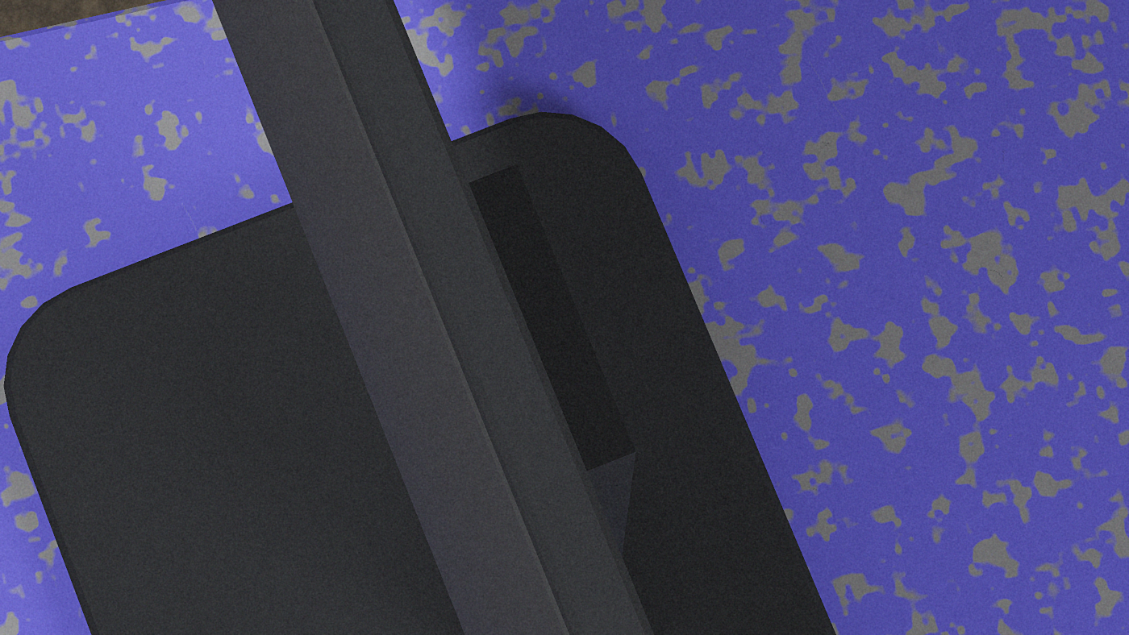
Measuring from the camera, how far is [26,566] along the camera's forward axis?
886 millimetres

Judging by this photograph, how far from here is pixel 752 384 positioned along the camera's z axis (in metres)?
0.898

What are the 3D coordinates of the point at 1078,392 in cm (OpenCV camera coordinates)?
(13.0, 1.9, 89.8)

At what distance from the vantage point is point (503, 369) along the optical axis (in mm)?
389

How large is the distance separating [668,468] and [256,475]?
102mm

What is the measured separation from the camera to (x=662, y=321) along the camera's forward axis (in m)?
0.891

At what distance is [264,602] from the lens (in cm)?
87.4

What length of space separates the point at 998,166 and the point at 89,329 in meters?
0.235

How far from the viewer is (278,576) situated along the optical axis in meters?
0.876

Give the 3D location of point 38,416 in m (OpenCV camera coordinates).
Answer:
(-0.131, 0.025, 0.885)

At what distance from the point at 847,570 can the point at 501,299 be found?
0.506 m

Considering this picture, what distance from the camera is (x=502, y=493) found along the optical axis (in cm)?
40.4

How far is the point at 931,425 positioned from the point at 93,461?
210 mm

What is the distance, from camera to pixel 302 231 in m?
0.896

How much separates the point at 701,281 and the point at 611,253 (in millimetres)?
26

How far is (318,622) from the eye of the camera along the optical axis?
873 millimetres

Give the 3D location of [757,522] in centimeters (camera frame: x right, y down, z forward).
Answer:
(4.8, 5.1, 88.0)

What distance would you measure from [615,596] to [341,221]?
0.172m
